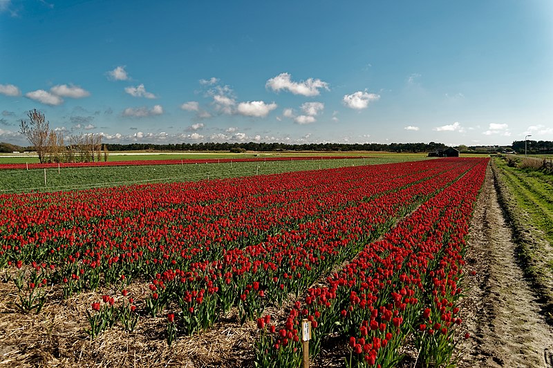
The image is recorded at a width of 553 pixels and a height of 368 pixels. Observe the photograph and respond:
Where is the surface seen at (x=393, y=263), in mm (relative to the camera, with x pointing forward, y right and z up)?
(6711, 2401, -1629)

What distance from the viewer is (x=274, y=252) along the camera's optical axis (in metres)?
7.25

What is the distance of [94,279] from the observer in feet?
19.3

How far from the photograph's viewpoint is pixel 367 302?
177 inches

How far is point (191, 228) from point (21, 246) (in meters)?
3.69

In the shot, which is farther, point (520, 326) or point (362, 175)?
point (362, 175)

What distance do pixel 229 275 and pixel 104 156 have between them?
7805 cm

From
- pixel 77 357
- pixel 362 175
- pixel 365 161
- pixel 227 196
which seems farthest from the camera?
pixel 365 161

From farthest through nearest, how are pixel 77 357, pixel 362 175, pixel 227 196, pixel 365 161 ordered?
pixel 365 161 → pixel 362 175 → pixel 227 196 → pixel 77 357

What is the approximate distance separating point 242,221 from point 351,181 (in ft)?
48.6

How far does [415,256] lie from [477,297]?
4.48 ft

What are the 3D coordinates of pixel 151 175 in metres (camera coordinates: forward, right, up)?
(32.94, -12.62, 0.83)

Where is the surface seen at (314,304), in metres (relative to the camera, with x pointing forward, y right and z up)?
(4.63, 0.53, -1.71)

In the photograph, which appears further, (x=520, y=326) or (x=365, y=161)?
(x=365, y=161)

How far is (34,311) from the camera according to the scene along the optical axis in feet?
16.8

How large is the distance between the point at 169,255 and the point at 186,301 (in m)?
2.33

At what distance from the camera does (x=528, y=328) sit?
17.0 ft

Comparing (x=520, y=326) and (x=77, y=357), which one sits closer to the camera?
(x=77, y=357)

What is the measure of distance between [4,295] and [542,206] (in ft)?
68.8

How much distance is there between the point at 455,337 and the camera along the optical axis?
493 cm

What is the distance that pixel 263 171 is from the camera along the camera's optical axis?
38.4 metres

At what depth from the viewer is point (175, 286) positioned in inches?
220

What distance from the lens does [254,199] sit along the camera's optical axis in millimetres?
14938
